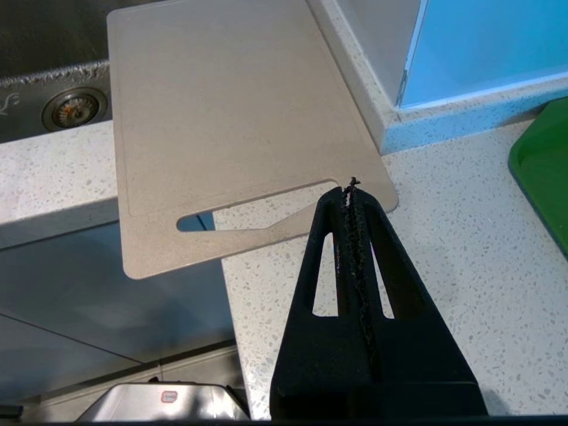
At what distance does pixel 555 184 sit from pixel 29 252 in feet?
1.752

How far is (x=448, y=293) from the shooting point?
290mm

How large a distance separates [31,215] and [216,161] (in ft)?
0.592

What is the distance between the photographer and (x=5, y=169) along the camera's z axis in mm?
406

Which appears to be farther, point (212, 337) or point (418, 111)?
point (212, 337)

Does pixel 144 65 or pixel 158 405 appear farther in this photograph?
pixel 158 405

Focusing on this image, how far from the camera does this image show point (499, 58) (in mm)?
304

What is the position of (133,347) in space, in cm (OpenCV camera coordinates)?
(-33.0, 29.4, 85.8)

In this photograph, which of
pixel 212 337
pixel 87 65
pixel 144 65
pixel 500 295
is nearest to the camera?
pixel 500 295

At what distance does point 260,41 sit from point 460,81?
242mm

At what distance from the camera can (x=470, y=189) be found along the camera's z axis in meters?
0.335

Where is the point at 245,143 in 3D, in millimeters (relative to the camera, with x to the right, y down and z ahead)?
(-38, -69, 382)

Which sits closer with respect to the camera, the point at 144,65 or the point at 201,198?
the point at 201,198

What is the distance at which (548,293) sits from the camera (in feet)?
0.921

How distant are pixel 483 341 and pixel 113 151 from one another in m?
0.380

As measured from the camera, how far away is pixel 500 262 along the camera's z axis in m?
0.297

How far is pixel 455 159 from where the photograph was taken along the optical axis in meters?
0.352

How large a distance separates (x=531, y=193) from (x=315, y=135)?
0.203 metres

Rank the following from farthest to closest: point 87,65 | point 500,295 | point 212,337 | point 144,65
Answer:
point 212,337, point 87,65, point 144,65, point 500,295

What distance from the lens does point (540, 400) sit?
24.6cm

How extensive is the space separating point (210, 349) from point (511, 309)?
102.6 cm

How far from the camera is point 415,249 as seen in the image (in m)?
0.312

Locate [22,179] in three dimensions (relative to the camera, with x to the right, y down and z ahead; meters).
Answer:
(-0.260, -0.033, 0.397)
